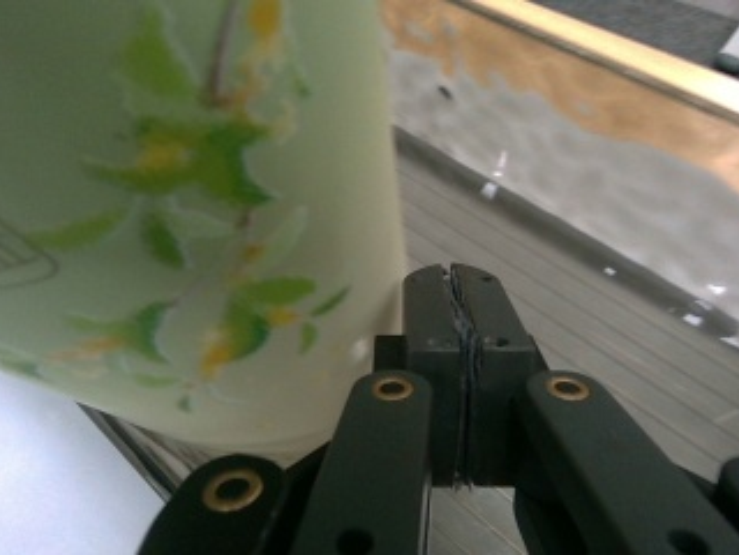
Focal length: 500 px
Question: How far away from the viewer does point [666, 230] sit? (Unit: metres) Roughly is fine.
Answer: Approx. 0.16 metres

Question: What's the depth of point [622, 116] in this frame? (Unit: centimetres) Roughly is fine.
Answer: Approx. 14 centimetres

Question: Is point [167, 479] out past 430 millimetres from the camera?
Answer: Nope

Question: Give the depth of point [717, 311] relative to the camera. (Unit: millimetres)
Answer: Approx. 172 millimetres

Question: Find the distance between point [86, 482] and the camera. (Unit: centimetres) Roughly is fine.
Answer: Approx. 18 centimetres

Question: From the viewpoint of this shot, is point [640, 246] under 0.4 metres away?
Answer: Yep

